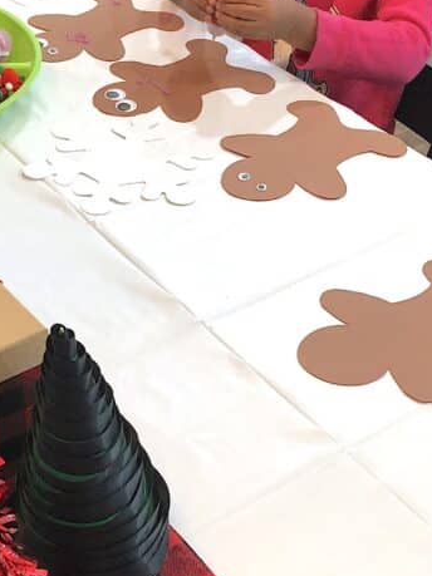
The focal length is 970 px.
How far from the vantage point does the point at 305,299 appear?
842 mm

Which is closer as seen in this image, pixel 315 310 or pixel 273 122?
pixel 315 310

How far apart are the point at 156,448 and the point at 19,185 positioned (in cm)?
36

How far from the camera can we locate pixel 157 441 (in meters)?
0.70

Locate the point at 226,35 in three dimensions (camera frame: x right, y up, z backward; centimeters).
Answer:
(1, 31, -122)

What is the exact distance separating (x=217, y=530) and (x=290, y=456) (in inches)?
3.4

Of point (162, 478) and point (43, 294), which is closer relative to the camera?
point (162, 478)

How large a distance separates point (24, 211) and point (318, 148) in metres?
0.31

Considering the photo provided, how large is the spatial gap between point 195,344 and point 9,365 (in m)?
0.21

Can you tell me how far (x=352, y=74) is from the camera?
1.20 metres

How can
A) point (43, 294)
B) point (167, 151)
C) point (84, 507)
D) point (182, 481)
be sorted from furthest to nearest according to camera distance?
point (167, 151) > point (43, 294) > point (182, 481) > point (84, 507)

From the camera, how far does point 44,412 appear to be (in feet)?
1.82

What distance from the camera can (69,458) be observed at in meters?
0.55

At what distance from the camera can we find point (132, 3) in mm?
1268

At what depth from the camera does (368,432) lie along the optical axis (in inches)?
28.5

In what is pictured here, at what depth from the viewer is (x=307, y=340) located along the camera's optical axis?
80cm

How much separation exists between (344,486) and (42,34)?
28.7 inches

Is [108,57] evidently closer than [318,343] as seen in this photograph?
No

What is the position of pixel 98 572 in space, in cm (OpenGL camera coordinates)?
(-7, -18, -59)

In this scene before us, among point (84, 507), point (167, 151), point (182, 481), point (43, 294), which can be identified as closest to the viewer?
point (84, 507)

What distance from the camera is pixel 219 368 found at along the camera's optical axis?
2.53 ft

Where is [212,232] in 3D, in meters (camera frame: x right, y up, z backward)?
(0.00, 0.05, -0.91)

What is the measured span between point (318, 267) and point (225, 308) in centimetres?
10
